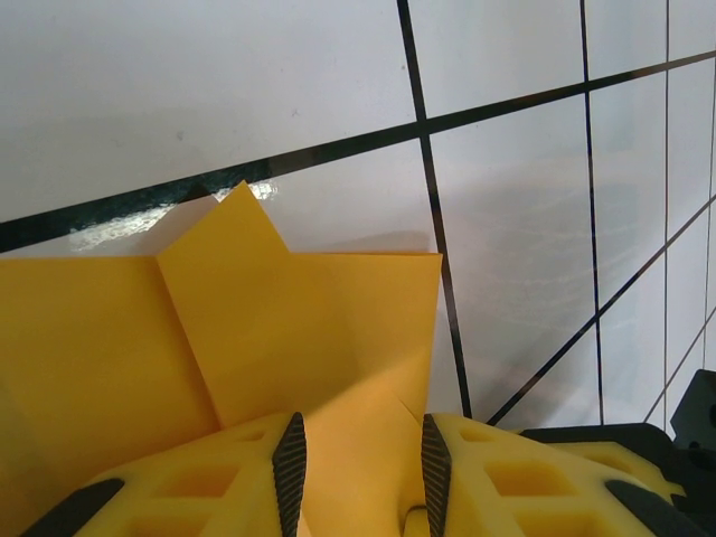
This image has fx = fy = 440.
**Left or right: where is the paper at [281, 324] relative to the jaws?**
left

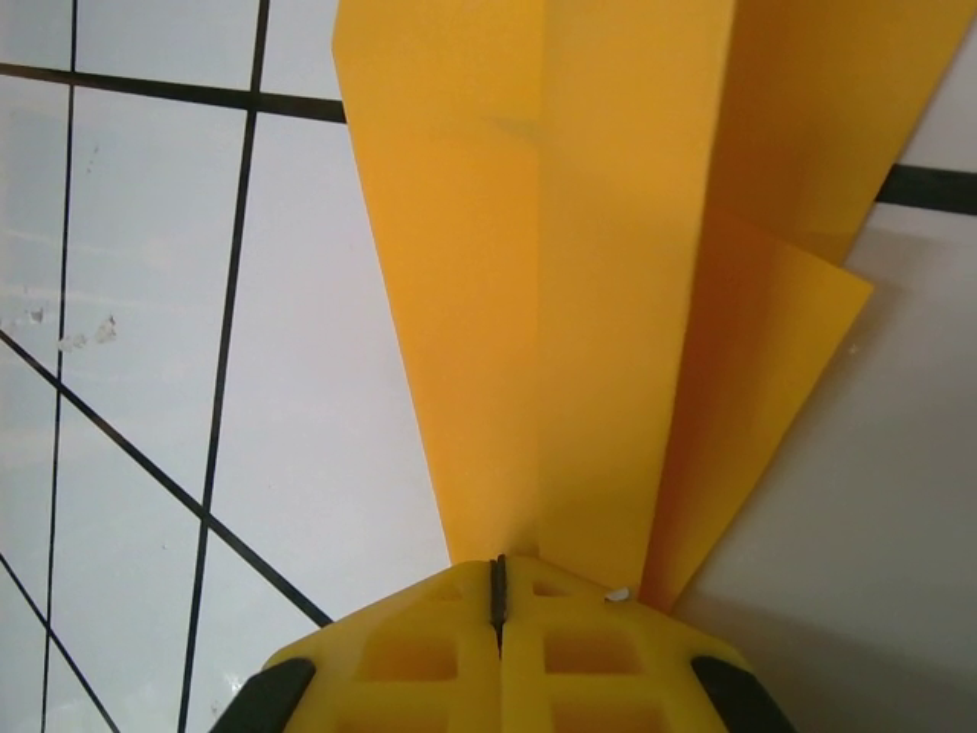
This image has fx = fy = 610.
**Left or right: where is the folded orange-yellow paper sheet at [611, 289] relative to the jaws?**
right

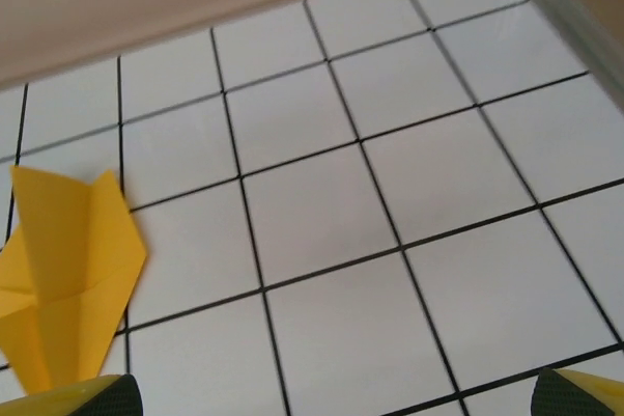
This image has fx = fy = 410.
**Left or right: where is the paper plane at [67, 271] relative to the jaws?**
left

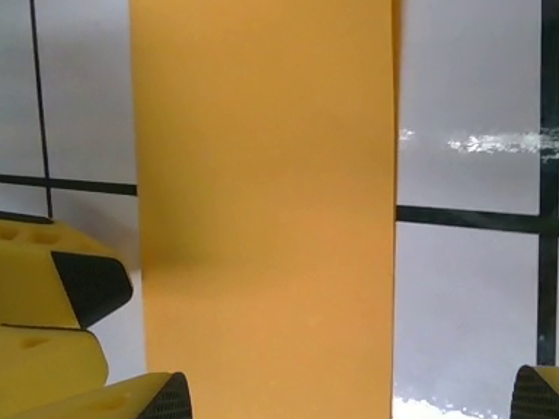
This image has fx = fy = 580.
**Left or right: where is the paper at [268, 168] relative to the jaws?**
left

